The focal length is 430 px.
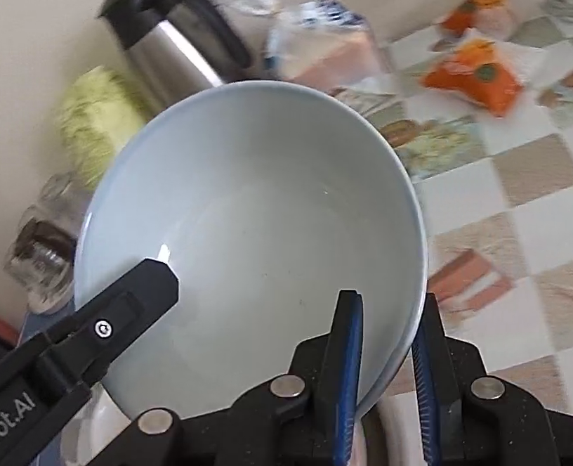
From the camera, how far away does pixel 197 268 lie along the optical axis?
16.9 cm

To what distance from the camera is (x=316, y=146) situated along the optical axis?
14.3cm

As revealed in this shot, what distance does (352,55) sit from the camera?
410 mm

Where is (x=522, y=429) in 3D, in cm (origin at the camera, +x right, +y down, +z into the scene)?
(3.8, 3.5, 6.1)

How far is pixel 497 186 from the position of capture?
32.3 centimetres

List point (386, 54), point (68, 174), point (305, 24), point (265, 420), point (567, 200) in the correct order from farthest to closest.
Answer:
1. point (68, 174)
2. point (386, 54)
3. point (305, 24)
4. point (567, 200)
5. point (265, 420)

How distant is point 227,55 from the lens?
1.411 ft

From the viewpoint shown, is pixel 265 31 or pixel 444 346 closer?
pixel 444 346

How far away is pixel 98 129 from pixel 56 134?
30.3 centimetres

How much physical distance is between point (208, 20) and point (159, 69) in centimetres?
9.5

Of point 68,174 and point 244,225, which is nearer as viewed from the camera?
point 244,225

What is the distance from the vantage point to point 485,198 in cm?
32.5

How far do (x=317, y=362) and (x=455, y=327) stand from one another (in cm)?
22.8

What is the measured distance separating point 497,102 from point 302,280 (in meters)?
0.29

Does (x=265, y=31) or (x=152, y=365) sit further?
(x=265, y=31)

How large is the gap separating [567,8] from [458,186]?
26.4 centimetres

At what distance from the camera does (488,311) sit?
0.914ft

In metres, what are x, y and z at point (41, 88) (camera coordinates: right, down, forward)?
(-0.444, -0.230, 0.640)

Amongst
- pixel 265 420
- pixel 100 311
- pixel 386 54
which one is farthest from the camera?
pixel 386 54

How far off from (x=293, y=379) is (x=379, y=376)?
35mm

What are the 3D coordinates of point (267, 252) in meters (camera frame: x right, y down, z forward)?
(-0.007, 0.007, 0.162)

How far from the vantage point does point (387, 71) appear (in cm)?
49.0

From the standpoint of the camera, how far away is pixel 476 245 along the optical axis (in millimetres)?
310
